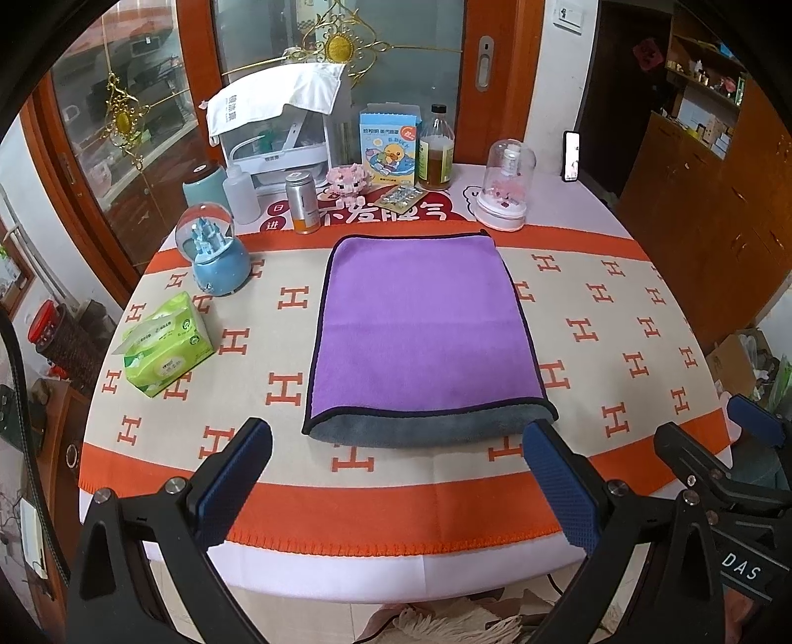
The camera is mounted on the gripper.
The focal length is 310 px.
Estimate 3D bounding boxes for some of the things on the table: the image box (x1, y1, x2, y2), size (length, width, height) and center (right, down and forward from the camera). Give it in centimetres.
- purple towel: [303, 233, 557, 447]; [33.8, 28.9, 3.2]; [3.9, -0.9, 40.5] cm

